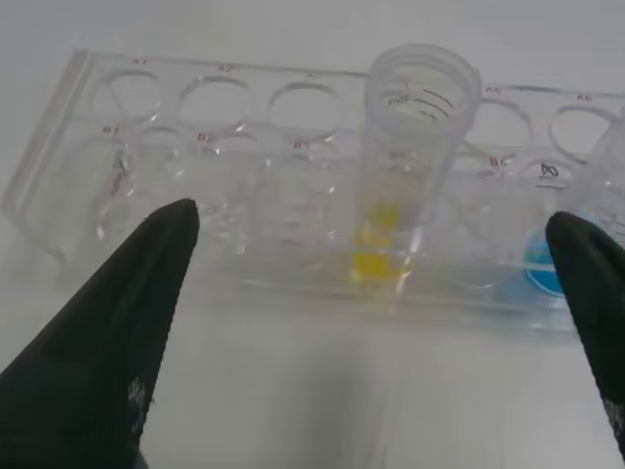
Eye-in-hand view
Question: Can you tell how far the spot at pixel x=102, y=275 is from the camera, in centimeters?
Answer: around 8.8cm

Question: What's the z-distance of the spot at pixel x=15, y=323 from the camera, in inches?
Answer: around 8.8in

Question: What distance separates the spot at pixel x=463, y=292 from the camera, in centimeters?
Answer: around 22.1cm

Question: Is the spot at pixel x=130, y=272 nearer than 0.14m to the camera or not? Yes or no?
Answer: yes

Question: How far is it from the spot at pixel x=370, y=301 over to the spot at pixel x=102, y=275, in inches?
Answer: around 6.0in

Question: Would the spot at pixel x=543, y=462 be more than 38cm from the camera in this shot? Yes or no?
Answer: no

